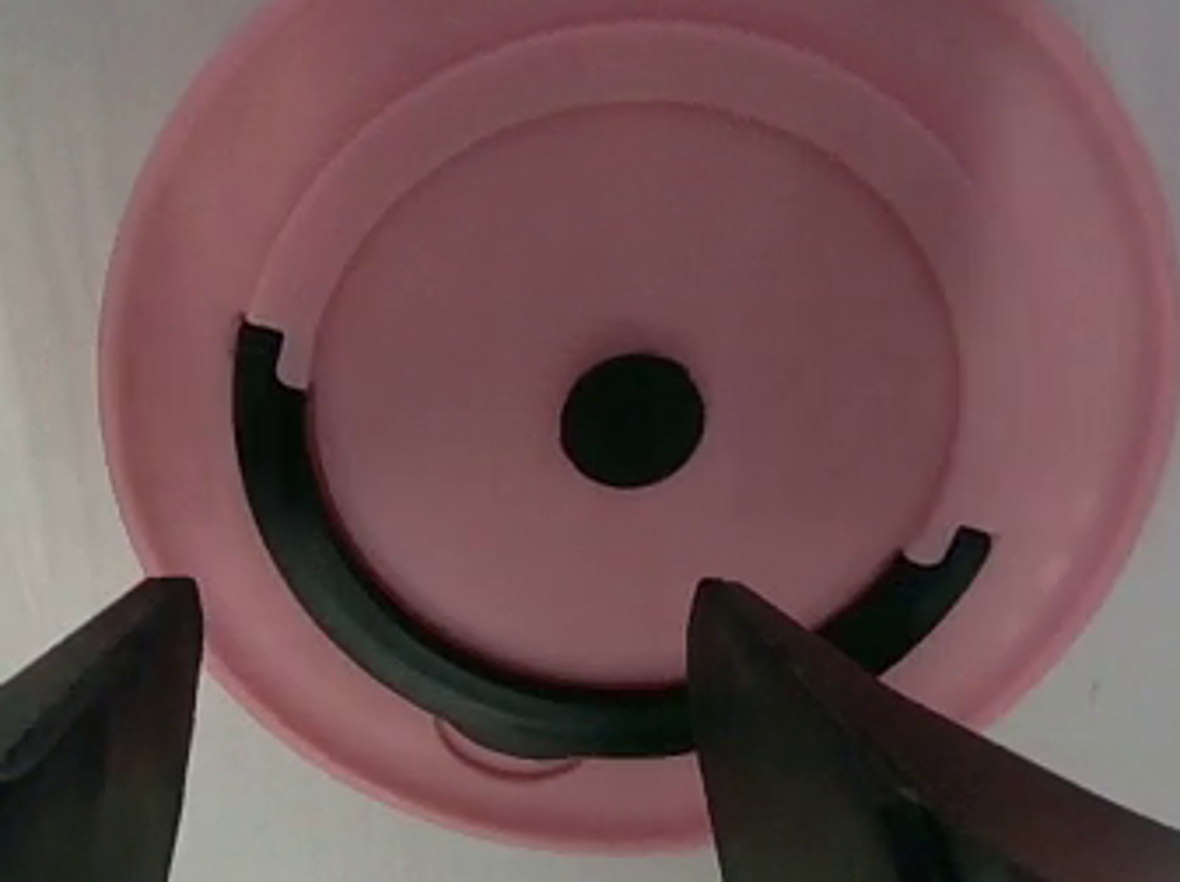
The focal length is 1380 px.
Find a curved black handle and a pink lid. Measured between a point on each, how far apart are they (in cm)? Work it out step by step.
Curved black handle: pixel (523, 715), depth ≈ 17.1 cm
Pink lid: pixel (688, 138), depth ≈ 14.6 cm
Gap in the image plane ≈ 6.9 cm
Depth gap = 17.1 − 14.6 = 2.5 cm
Distance = √(gap in the image plane² + depth gap²) = √(6.9² + 2.5²) = 7.3 cm
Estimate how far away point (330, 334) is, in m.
0.155
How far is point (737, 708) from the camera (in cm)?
12.2
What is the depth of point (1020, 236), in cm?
14.8
